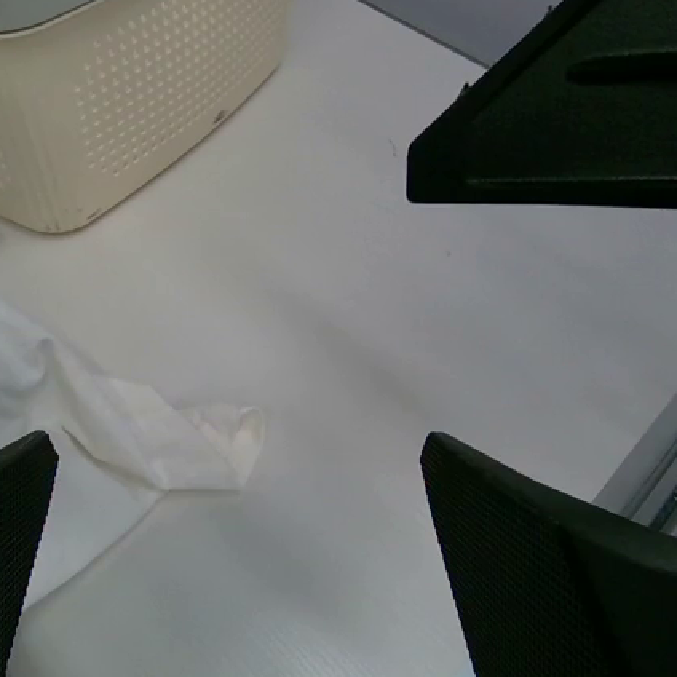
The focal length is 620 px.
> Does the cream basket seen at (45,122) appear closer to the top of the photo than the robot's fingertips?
yes
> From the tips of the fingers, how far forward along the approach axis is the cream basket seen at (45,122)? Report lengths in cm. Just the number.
29.5
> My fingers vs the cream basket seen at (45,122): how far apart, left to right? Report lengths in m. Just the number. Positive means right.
-0.130
